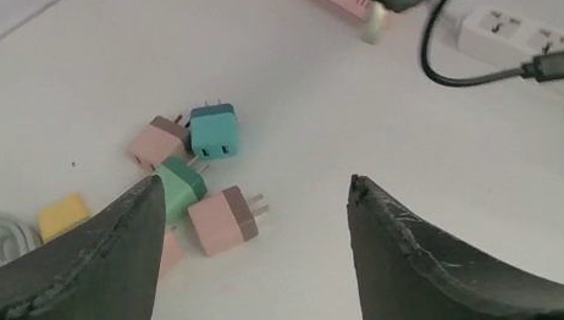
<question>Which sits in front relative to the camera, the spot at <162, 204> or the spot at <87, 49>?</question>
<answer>The spot at <162, 204>.</answer>
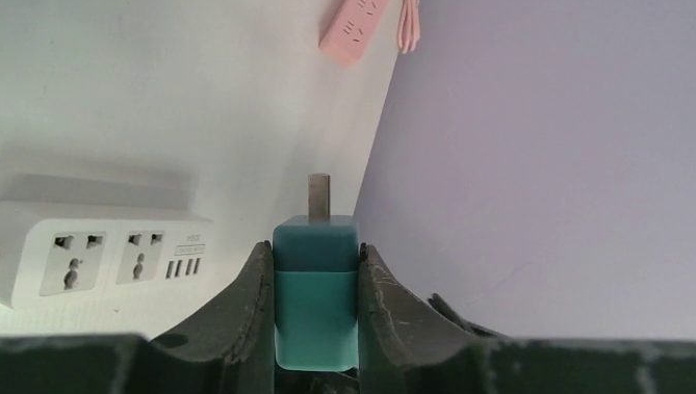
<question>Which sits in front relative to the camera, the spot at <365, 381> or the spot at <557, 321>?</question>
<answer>The spot at <365, 381>.</answer>
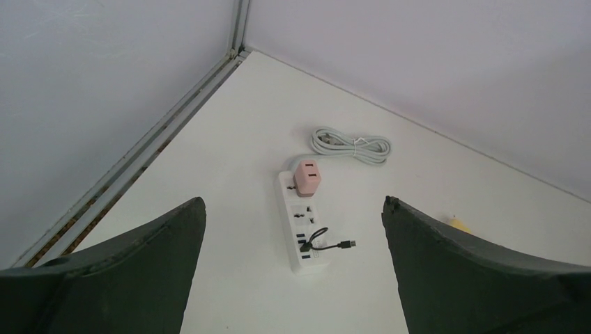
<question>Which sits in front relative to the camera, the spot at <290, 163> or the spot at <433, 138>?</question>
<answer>The spot at <290, 163>.</answer>
